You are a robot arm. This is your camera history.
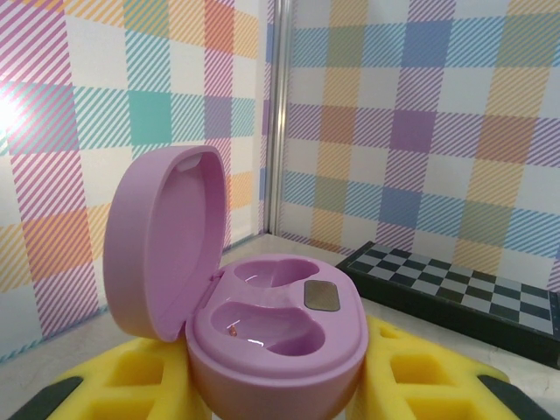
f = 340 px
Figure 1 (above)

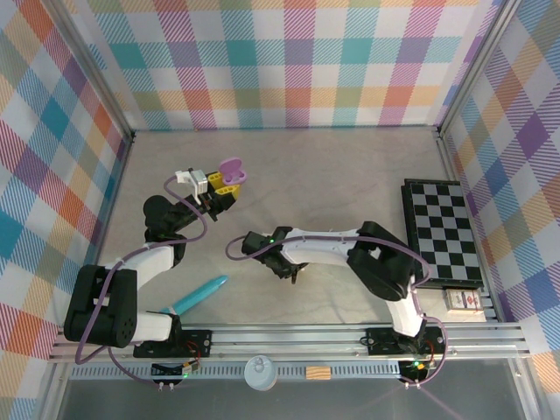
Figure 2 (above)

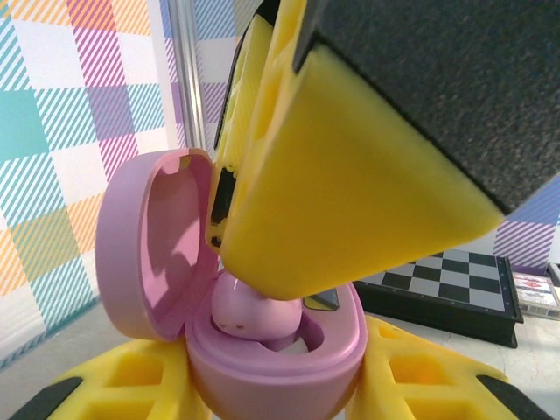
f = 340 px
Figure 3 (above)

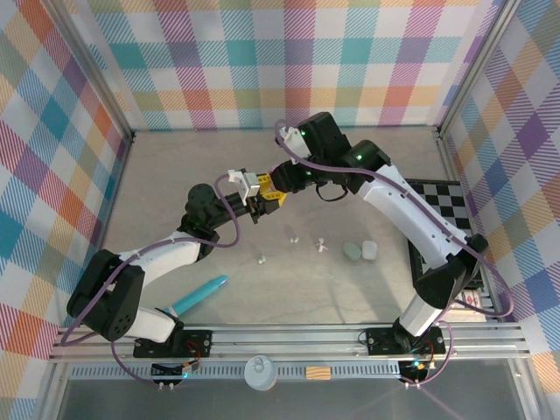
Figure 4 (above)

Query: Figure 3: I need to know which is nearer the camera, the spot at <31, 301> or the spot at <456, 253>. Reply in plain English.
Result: Comparing the spot at <31, 301> and the spot at <456, 253>, the smaller distance from the camera belongs to the spot at <31, 301>.
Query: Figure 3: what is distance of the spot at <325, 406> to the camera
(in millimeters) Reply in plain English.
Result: Judging by eye, the spot at <325, 406> is 64 mm from the camera.
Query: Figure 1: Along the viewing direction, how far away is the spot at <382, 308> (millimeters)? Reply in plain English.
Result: The range from the camera to the spot at <382, 308> is 602 mm.
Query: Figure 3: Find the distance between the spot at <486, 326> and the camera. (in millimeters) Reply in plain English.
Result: Along the camera's viewing axis, the spot at <486, 326> is 446 mm out.
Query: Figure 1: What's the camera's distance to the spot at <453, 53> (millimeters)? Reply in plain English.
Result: The camera sees the spot at <453, 53> at a depth of 680 mm.
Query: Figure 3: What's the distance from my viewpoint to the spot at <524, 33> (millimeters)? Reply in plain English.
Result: The estimated depth of the spot at <524, 33> from the camera is 36 mm.
